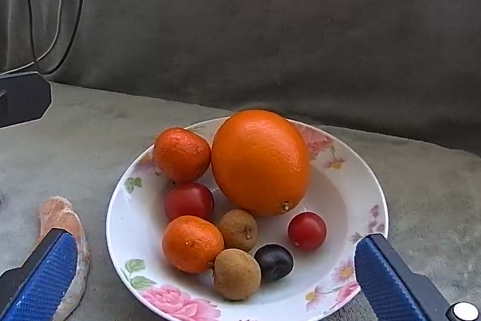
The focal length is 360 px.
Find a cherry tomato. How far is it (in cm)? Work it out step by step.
Position in the image: (306, 228)
Opposite edges: (293, 245), (320, 218)
Size in pixels = sqrt((320 - 293)^2 + (245 - 218)^2) = 38 px
Actual size: about 2.4 cm
Distance from the camera = focal length * actual size / size in pixels = 360 * 2.4 / 38 = 22.7 cm
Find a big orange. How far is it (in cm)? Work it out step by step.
Position in the image: (261, 168)
Opposite edges: (260, 110), (260, 215)
Size in pixels = 215 - 110 = 105 px
Actual size: about 6.7 cm
Distance from the camera = focal length * actual size / size in pixels = 360 * 6.7 / 105 = 23.0 cm
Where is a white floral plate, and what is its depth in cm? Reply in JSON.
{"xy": [344, 191], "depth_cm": 23.4}
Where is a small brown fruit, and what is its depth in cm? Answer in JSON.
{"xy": [235, 276], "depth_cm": 18.0}
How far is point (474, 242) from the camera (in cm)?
20.1
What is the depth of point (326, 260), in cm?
20.1
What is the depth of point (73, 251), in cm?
10.7
